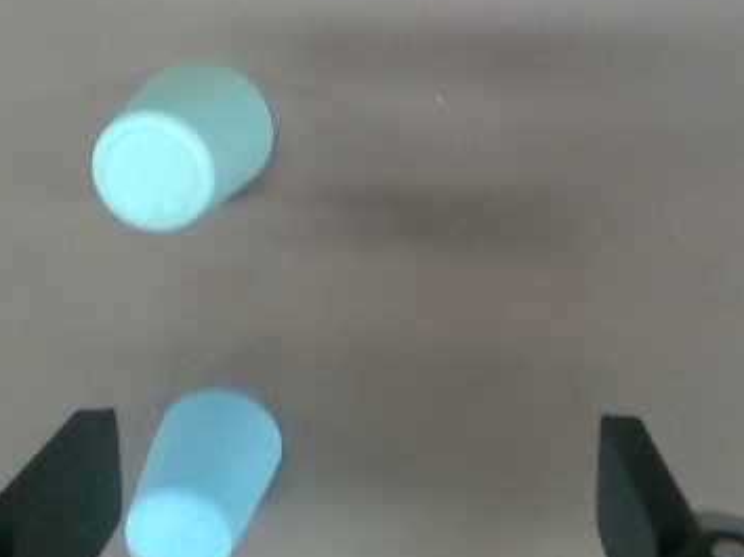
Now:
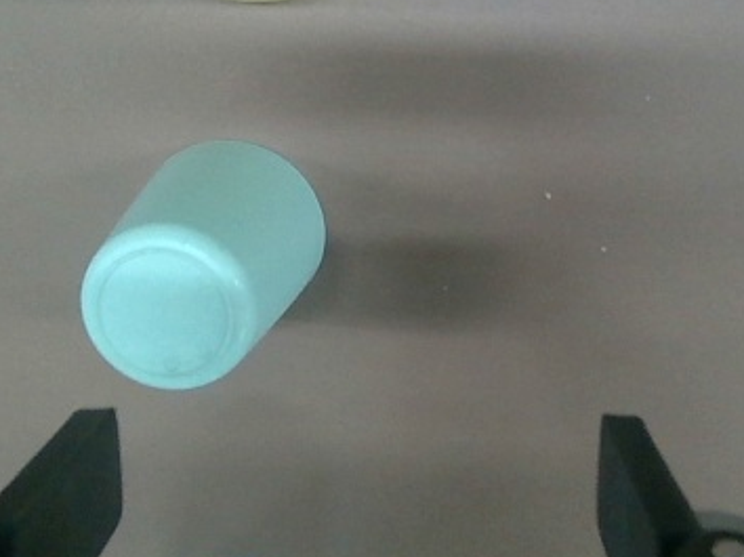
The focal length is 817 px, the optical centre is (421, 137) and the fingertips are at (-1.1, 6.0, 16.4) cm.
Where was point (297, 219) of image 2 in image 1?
[252, 119]
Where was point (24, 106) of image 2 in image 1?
[44, 35]
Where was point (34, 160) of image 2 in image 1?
[53, 76]
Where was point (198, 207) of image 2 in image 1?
[179, 102]
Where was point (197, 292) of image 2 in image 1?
[175, 160]
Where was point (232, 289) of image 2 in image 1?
[200, 159]
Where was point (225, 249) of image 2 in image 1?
[196, 132]
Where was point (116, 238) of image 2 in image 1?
[118, 121]
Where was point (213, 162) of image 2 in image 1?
[189, 76]
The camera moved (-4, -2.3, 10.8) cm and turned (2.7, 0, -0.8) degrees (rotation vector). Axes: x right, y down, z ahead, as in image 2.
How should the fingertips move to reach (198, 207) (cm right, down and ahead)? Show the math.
Match in image 1: (179, 102)
Lens distortion: small
With the camera's turn undone = (179, 102) rotated by (-2.7, 0, 0.8) degrees = (179, 137)
Parallax in y = 137 − 207 = -70 px
Pixels from centre = 137 − 137 = 0 px
Depth = (focal length × move down − pixels from centre × move ahead) / parallax = (817 × (-2.3) − 0 × 10.8) / (-70) = (-1879.1 − 0) / (-70) = -1879.1 / (-70) = 26.8 cm
Right of the camera = (x − centre x) × depth / focal length = (198 − 421) × 26.8 / 817 = -7.3 cm
Down from the camera = (y − centre y) × depth / focal length = (207 − 137) × 26.8 / 817 = 2.3 cm
Offset = (right, down, depth) − fingertips = (-7.3, 2.3, 26.8) − (-1.1, 6.0, 16.4) = (-6.2, -3.7, 10.4) cm
Is that point where the fingertips would close? no
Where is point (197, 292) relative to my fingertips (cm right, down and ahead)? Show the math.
Match in image 1: (175, 160)
Lens distortion: small
With the camera's turn undone = (175, 160) rotated by (-2.7, 0, 0.8) degrees = (174, 195)
Parallax in y = 195 − 292 = -97 px
Pixels from centre = 195 − 137 = 58 px
Depth = (focal length × move down − pixels from centre × move ahead) / parallax = (817 × (-2.3) − 58 × 10.8) / (-97) = (-1879.1 − 626.4) / (-97) = -2505.5 / (-97) = 25.8 cm
Right of the camera = (x − centre x) × depth / focal length = (197 − 421) × 25.8 / 817 = -7.1 cm
Down from the camera = (y − centre y) × depth / focal length = (292 − 137) × 25.8 / 817 = 4.9 cm
Offset = (right, down, depth) − fingertips = (-7.1, 4.9, 25.8) − (-1.1, 6.0, 16.4) = (-6.0, -1.1, 9.4) cm
Is that point where the fingertips would close? no
